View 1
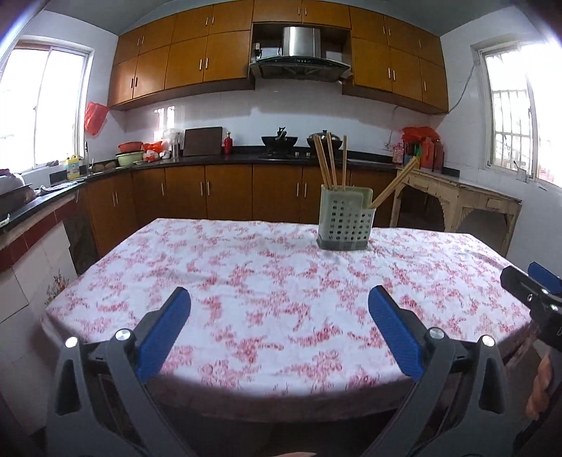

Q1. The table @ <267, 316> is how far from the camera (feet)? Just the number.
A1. 1.0

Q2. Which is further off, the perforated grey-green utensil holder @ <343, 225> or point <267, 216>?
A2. point <267, 216>

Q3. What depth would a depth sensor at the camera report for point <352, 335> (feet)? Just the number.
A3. 0.9

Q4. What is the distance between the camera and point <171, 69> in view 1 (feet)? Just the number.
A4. 4.6

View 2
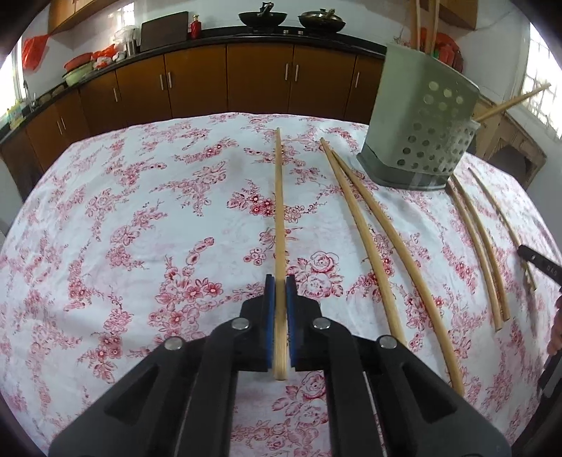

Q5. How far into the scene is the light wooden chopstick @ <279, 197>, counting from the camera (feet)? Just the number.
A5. 0.6

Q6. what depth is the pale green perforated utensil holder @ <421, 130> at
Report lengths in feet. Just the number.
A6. 0.5

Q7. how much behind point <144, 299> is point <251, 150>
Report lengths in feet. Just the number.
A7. 0.4

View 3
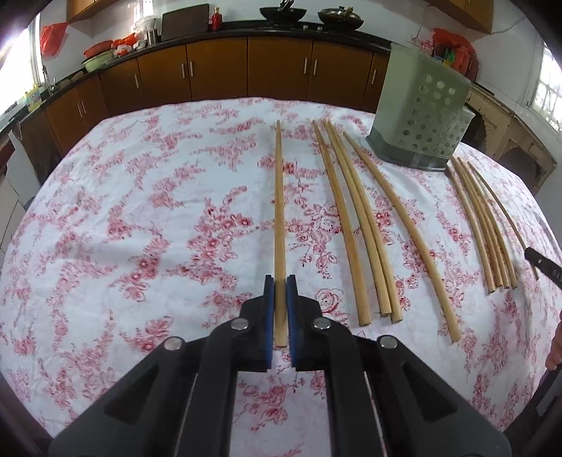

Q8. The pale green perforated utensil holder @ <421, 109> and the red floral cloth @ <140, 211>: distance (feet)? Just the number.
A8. 1.0

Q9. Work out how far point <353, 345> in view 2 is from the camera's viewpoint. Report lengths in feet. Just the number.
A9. 0.2

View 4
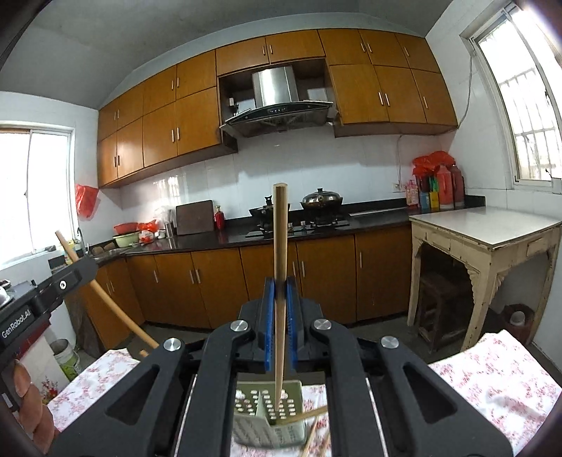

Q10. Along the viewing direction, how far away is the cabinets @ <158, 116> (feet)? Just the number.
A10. 5.1

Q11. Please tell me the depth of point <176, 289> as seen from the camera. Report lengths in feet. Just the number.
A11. 5.1

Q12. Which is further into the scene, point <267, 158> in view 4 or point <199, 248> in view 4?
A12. point <267, 158> in view 4

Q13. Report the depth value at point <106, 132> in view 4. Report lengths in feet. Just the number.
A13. 5.3

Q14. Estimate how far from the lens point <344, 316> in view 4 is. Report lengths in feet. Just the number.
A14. 4.7

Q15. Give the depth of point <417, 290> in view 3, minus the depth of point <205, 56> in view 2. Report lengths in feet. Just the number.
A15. -2.4

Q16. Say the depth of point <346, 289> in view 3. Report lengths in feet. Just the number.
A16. 0.4

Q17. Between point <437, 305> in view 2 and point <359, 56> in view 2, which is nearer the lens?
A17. point <437, 305> in view 2

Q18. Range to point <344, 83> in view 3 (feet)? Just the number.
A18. 3.6

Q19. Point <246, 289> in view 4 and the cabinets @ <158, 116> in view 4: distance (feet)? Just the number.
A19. 5.5

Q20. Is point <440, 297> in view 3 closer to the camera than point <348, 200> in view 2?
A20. yes

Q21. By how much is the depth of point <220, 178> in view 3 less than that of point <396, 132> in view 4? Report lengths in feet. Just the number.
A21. 4.7

